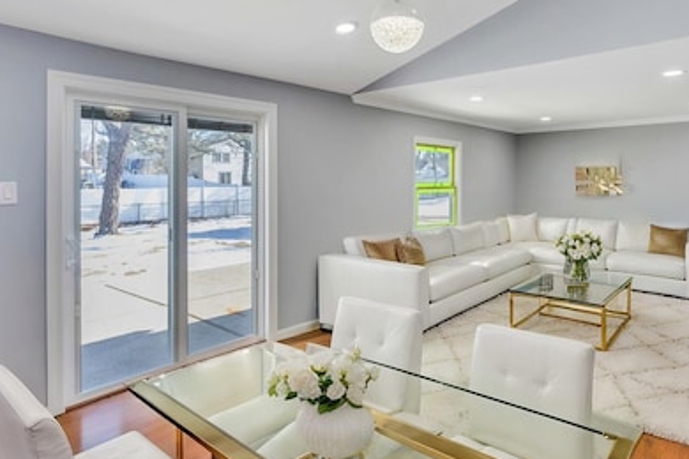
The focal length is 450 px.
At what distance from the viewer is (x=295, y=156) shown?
4024mm

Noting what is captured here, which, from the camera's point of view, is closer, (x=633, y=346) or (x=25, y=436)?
(x=25, y=436)

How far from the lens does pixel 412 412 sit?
1971 millimetres

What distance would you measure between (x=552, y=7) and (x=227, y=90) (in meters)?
2.48

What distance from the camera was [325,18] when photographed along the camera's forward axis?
9.33ft

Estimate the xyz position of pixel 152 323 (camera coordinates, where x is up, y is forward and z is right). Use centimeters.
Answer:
(-66, 343, -137)

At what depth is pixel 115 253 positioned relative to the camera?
3.13 metres

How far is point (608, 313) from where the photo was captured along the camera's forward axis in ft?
14.2

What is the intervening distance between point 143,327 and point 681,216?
21.6 feet

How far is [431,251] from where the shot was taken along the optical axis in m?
5.08

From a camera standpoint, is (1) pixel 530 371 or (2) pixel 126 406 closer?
(1) pixel 530 371

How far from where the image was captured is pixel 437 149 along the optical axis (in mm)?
6055

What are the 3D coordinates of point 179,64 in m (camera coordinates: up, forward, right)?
(1.21, 3.21, -1.19)

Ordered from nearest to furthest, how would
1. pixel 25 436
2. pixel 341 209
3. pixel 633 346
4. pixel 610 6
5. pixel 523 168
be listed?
pixel 25 436
pixel 610 6
pixel 633 346
pixel 341 209
pixel 523 168

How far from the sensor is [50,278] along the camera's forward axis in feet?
9.08

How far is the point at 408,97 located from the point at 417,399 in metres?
3.32

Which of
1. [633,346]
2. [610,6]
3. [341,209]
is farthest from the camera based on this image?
[341,209]

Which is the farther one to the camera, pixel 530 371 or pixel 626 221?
pixel 626 221

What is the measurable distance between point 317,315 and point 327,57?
234cm

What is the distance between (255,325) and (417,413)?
235 centimetres

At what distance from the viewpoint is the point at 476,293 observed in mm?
4769

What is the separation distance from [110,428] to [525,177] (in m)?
6.78

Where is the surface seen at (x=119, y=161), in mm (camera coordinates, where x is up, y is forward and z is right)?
(472, 3055, -1500)
